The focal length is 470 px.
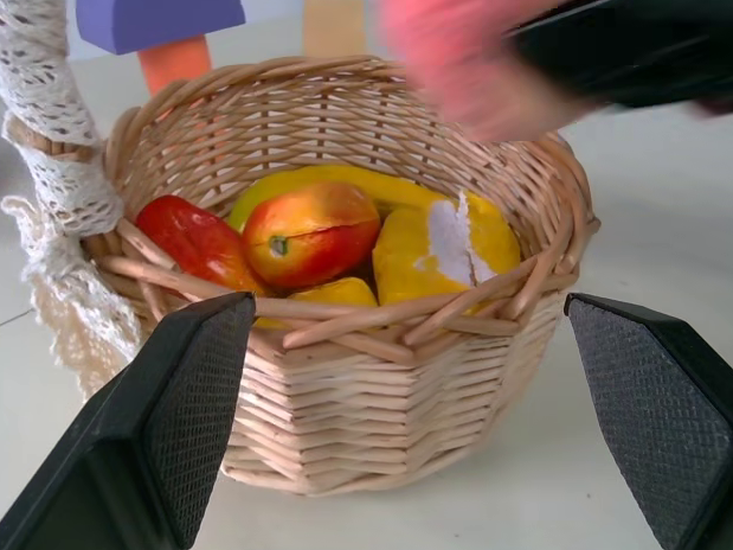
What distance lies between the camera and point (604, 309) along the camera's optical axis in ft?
0.29

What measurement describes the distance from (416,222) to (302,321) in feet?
0.40

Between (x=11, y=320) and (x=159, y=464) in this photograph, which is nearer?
(x=159, y=464)

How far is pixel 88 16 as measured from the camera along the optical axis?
301 mm

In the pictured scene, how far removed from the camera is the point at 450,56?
8.9 centimetres

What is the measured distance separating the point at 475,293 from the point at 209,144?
18.0 cm

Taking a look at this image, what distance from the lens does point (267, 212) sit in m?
0.21

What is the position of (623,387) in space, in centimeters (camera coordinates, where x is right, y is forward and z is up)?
(4.6, 8.2, -2.0)

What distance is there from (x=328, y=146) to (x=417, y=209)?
0.08 meters

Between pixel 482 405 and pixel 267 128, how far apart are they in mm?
187

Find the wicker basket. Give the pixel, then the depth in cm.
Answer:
[380,394], 14.0 cm

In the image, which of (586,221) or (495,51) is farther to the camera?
(586,221)

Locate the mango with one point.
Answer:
[312, 235]

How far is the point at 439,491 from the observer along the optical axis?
0.18 m

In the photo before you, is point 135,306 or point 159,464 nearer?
point 159,464

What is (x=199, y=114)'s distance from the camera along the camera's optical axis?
0.759 feet

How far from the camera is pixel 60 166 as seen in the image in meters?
0.12

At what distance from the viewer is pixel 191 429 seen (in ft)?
0.23

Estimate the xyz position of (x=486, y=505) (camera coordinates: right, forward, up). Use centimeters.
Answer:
(4.5, 17.5, -8.7)
